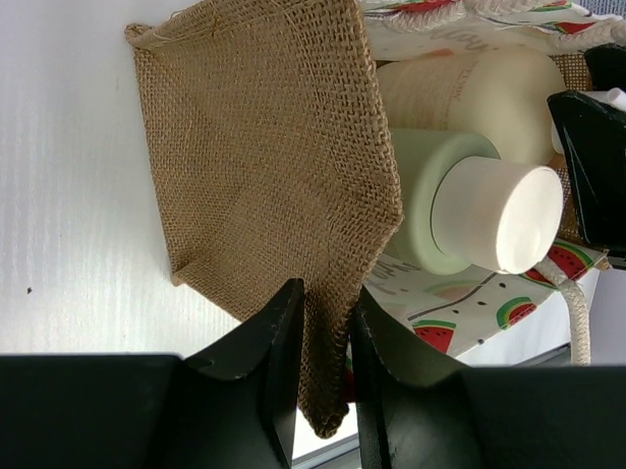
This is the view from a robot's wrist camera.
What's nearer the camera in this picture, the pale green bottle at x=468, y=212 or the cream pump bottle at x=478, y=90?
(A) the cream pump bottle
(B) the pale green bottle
B
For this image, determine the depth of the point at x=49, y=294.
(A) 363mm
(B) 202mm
B
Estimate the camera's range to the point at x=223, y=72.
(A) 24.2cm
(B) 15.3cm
B
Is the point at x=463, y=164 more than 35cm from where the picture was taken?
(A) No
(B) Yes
A
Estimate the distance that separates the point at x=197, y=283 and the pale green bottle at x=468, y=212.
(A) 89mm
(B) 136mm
B
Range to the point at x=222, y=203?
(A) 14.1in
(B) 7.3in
B
